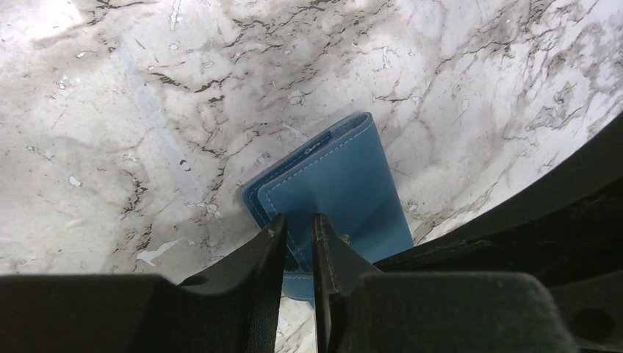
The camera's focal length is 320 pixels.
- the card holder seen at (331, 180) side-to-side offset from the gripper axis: 0.6 in right.
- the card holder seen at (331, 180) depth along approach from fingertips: 0.8 in.
